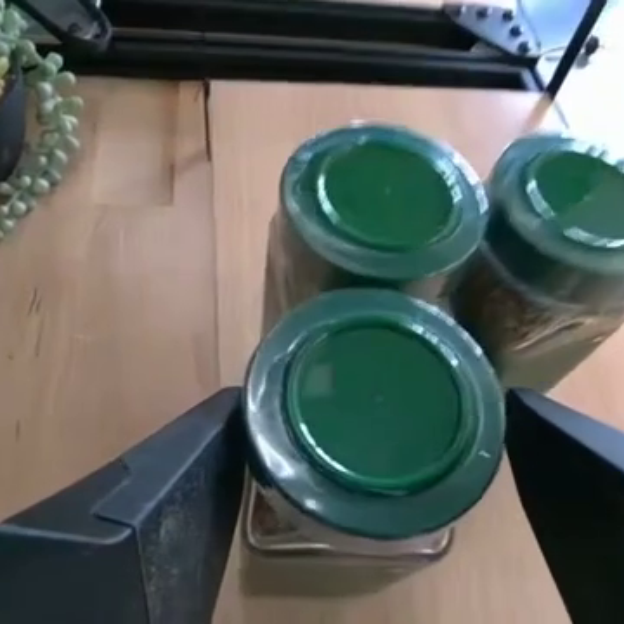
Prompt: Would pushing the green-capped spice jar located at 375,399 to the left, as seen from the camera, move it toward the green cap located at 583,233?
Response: No.

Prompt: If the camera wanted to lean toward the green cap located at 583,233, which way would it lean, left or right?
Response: Right.

